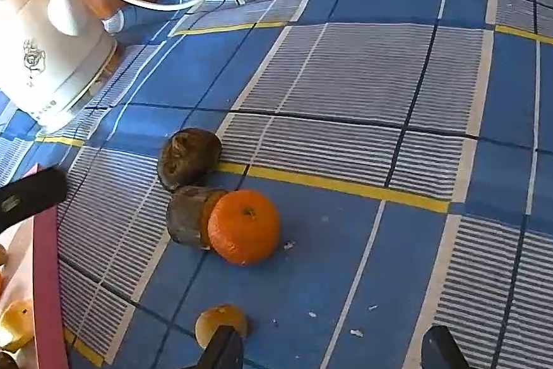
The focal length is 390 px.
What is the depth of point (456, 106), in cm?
22.2
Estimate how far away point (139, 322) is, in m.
0.21
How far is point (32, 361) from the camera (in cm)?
22.0
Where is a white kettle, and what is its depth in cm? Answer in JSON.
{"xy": [47, 51], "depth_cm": 30.4}
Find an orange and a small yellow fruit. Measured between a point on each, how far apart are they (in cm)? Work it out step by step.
Orange: pixel (243, 228), depth ≈ 19.1 cm
Small yellow fruit: pixel (225, 313), depth ≈ 18.4 cm
Gap in the image plane ≈ 4.3 cm
Depth gap = 19.1 - 18.4 = 0.7 cm
Straight-line distance = √(gap in the image plane² + depth gap²) = √(4.3² + 0.7²) = 4.4 cm
